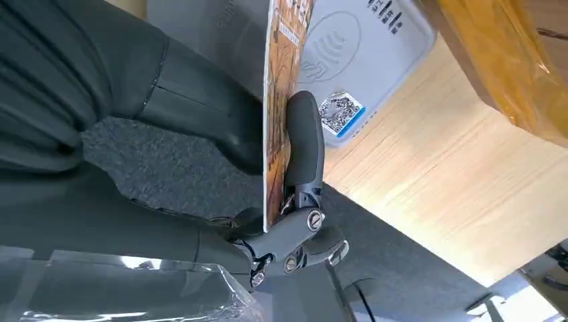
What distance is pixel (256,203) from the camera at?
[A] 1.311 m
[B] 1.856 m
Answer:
A
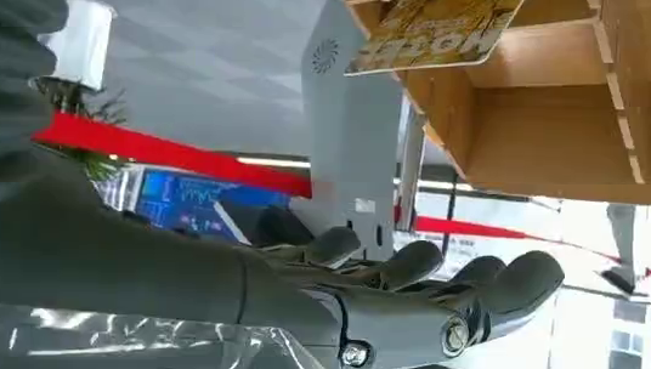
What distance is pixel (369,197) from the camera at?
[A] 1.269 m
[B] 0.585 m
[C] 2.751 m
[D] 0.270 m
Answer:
A
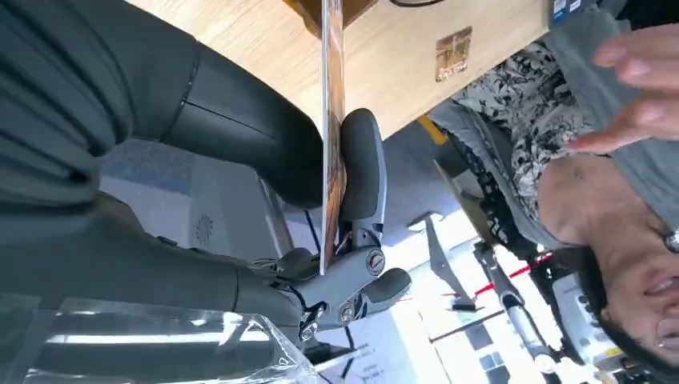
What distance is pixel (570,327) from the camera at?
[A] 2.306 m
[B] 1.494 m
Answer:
B
